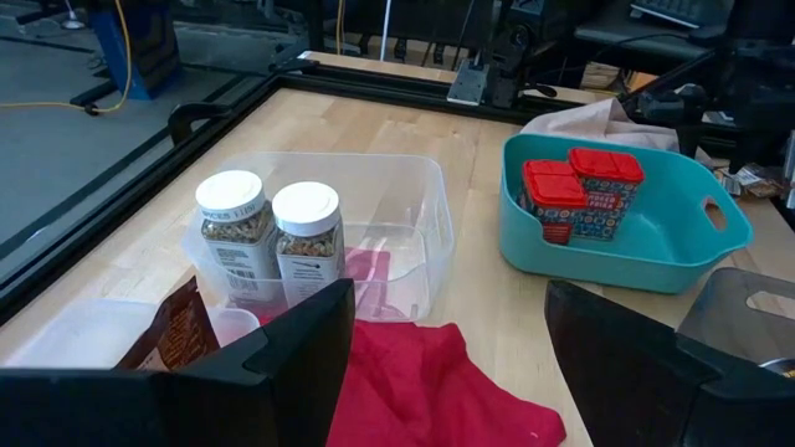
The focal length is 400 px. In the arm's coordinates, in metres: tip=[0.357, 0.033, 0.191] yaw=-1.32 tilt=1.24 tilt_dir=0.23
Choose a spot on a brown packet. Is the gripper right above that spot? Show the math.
Brown packet: at (178, 340)
Where the gripper would land: below the picture
Offset right in the picture ≈ -0.121 m
Offset up in the picture ≈ 0.051 m
Picture right, in the arm's axes = (cos(yaw), sin(yaw)) = (cos(-1.32), sin(-1.32)) = (0.248, -0.969)
Picture up, in the arm's axes = (-sin(yaw), cos(yaw)) = (0.969, 0.248)
Move = offset right * picture right + offset up * picture up = -0.121 * (0.248, -0.969) + 0.051 * (0.969, 0.248) = (0.019, 0.130) m
Target = tip + move = (0.357, 0.033) + (0.019, 0.130) = (0.376, 0.163) m
Distance to move = sqrt(0.019^2 + 0.130^2) = 0.131 m
Lined up (within 0.02 m)? 0.131 >= 0.02, so no
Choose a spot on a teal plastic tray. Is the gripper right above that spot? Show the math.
Teal plastic tray: at (666, 247)
Where the gripper would land: below the picture
Offset right in the picture ≈ 0.280 m
Offset up in the picture ≈ 0.241 m
Picture right, in the arm's axes = (cos(yaw), sin(yaw)) = (cos(-1.32), sin(-1.32)) = (0.248, -0.969)
Picture up, in the arm's axes = (-sin(yaw), cos(yaw)) = (0.969, 0.248)
Move = offset right * picture right + offset up * picture up = 0.280 * (0.248, -0.969) + 0.241 * (0.969, 0.248) = (0.303, -0.212) m
Target = tip + move = (0.357, 0.033) + (0.303, -0.212) = (0.660, -0.179) m
Distance to move = sqrt(0.303^2 + (-0.212)^2) = 0.370 m
Lined up (within 0.02 m)? 0.370 >= 0.02, so no
